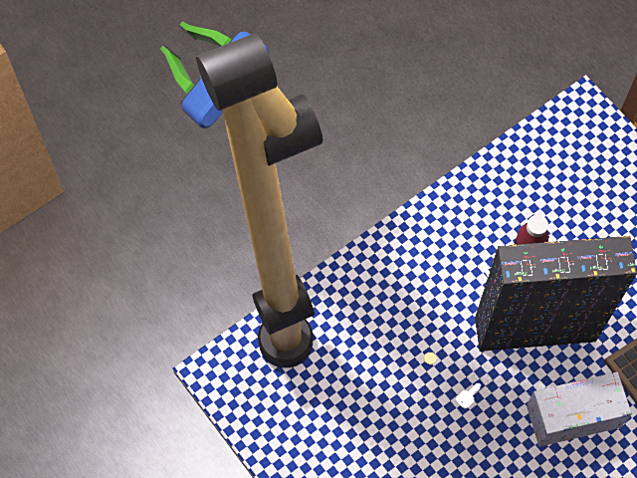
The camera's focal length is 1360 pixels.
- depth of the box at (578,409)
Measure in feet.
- Its depth is about 6.5 ft.
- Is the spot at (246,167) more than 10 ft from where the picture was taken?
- No
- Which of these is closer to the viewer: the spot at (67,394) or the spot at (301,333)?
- the spot at (301,333)
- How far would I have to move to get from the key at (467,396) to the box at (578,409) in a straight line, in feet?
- Around 0.6 ft.
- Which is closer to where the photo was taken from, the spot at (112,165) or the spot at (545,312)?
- It's the spot at (545,312).
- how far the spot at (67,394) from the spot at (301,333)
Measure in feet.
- It's about 2.9 ft.
